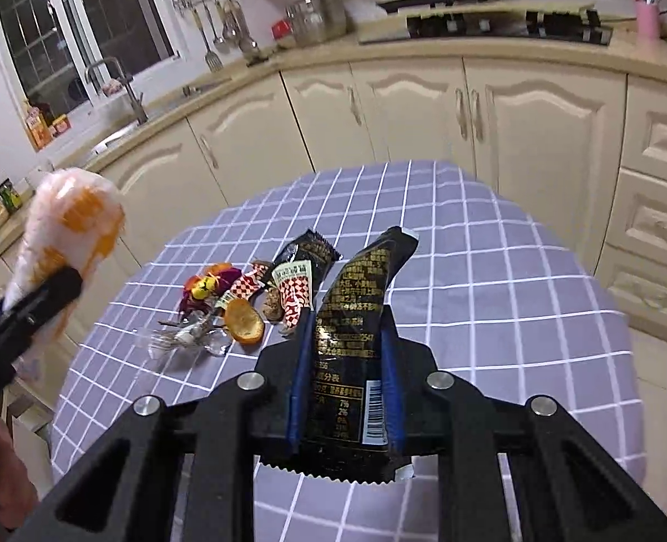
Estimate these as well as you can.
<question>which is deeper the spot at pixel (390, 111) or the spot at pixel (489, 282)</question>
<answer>Looks like the spot at pixel (390, 111).</answer>
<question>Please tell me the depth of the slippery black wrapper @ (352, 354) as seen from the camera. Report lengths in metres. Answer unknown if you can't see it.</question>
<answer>The depth is 0.103 m.</answer>
